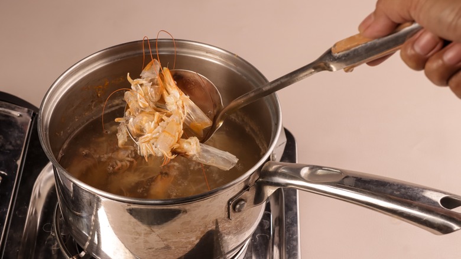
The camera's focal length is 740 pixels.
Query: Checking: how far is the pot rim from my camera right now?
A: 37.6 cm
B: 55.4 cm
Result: B
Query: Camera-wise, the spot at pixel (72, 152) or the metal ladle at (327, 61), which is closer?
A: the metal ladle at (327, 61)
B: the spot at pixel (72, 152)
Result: A
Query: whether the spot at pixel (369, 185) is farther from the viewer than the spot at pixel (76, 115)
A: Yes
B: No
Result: B
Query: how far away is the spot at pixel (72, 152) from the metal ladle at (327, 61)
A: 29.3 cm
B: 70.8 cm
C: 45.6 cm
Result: A
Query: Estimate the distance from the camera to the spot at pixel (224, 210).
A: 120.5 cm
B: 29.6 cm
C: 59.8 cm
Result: C
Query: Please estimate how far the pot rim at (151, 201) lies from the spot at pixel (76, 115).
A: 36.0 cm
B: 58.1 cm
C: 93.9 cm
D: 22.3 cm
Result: D
